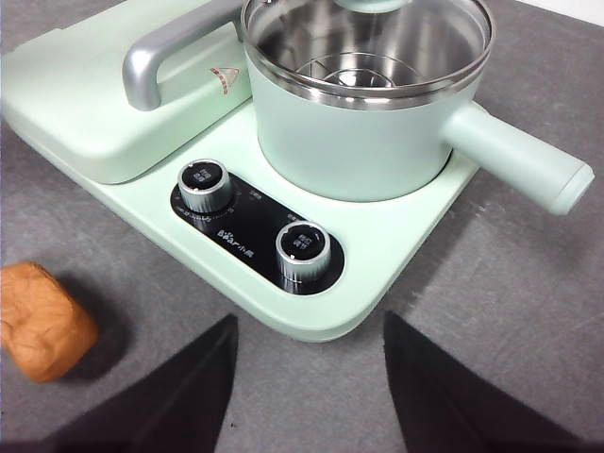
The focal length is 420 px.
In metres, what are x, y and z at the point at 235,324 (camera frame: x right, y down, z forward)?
(-0.021, 0.029, 0.123)

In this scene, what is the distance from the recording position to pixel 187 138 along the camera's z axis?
323 millimetres

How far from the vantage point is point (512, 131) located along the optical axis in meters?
0.245

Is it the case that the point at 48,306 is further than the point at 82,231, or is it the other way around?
the point at 82,231

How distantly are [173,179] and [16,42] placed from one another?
384 millimetres

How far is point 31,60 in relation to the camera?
0.336 m

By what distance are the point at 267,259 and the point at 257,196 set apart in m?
0.052

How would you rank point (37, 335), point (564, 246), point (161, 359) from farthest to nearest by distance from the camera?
1. point (564, 246)
2. point (161, 359)
3. point (37, 335)

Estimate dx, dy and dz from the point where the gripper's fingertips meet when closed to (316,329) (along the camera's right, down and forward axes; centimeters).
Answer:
(0.3, 3.0, 11.9)

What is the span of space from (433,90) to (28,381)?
0.307 m

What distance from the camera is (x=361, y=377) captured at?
0.278 m

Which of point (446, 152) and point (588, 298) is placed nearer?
point (446, 152)

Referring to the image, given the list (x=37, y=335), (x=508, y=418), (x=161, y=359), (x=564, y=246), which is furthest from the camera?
(x=564, y=246)

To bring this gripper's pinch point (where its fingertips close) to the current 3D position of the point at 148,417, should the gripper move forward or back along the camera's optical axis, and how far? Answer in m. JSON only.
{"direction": "back", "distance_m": 0.050}

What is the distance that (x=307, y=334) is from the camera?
0.246 m

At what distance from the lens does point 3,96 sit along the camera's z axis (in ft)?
1.038

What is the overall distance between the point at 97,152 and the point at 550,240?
0.346 metres

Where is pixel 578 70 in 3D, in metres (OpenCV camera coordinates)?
(0.307, -0.177, 0.488)

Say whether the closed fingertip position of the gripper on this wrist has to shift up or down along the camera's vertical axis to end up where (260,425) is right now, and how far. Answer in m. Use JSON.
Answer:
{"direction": "down", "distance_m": 0.092}

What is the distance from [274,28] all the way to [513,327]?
10.48 inches

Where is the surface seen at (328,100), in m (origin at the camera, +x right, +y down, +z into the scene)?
(0.011, -0.069, 0.235)

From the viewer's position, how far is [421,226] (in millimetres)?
285

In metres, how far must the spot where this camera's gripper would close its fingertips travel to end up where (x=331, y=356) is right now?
0.174

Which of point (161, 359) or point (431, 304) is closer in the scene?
point (161, 359)

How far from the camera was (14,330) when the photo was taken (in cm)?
24.7

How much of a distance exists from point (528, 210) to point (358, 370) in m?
0.206

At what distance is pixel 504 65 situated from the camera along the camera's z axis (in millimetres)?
492
